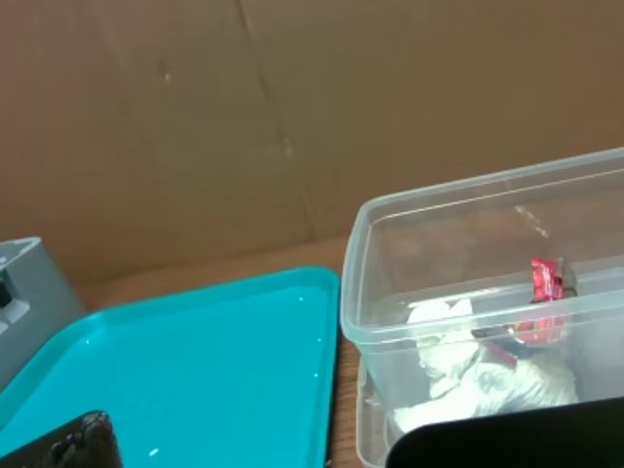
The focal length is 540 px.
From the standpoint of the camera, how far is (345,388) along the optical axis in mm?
397

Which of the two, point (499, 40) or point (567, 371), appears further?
point (499, 40)

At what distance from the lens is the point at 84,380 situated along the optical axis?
51.4 cm

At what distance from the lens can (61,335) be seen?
0.579 m

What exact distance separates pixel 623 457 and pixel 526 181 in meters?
0.214

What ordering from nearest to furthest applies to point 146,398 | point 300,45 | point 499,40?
point 146,398, point 499,40, point 300,45

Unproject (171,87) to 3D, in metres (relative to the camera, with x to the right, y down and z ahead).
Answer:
(-0.149, -0.158, 0.610)

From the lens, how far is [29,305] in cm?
56.9

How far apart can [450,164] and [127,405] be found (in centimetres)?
39.6

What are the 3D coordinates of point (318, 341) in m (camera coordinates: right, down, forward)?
(0.007, 0.090, 0.456)

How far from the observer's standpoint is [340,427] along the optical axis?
363 millimetres

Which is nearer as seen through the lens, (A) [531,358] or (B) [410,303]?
(A) [531,358]

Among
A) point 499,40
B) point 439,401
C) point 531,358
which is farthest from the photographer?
point 499,40

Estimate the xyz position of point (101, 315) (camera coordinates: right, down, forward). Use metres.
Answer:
(-0.220, 0.086, 0.600)

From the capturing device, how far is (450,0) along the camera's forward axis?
1.697ft

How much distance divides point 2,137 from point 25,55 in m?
0.111

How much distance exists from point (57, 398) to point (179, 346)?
0.109 metres

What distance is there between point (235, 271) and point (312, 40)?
0.895 ft

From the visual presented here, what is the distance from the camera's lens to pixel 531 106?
548 mm

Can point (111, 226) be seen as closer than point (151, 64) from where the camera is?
No

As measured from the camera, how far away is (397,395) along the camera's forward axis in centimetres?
30.4

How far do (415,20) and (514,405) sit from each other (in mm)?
389

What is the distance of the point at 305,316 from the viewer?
19.70 inches
